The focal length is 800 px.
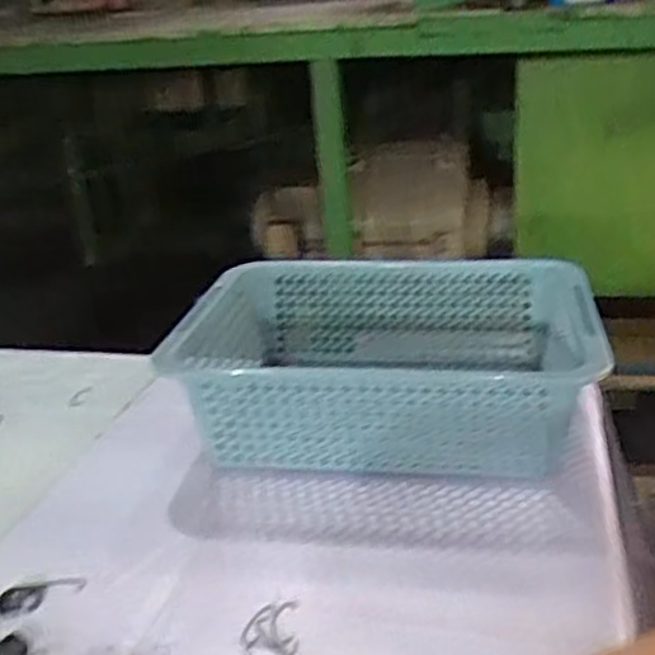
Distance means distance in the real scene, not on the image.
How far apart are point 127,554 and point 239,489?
0.114m

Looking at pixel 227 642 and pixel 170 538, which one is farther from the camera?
pixel 170 538

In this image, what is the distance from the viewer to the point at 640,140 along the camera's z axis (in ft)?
5.303

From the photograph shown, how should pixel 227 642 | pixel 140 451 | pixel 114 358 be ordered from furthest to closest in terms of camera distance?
pixel 114 358, pixel 140 451, pixel 227 642

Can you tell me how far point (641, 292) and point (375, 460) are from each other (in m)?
1.367

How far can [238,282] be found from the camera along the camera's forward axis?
89.4cm

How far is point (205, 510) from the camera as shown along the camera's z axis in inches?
27.19

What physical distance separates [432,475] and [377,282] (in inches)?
10.92

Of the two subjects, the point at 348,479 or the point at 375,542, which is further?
the point at 348,479

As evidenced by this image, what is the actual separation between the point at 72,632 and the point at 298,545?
0.584 ft

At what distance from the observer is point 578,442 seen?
2.217 feet

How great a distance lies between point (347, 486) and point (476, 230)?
148.7cm

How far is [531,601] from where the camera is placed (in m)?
0.565

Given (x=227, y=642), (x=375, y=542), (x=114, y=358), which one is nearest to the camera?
(x=227, y=642)

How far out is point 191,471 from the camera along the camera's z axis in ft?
2.383

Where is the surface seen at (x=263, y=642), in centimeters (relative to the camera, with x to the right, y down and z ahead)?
(-4.4, 21.5, 54.2)

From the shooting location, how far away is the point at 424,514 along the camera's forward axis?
66.1 centimetres

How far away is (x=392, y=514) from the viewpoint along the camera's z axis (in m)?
0.668

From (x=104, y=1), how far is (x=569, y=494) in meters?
1.907

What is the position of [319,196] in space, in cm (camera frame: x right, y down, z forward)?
(-2.2, -35.2, 214.7)

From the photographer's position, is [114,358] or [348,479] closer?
[348,479]

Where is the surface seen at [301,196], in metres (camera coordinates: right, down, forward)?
(-0.068, -0.345, 2.111)

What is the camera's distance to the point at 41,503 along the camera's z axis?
72.5 centimetres
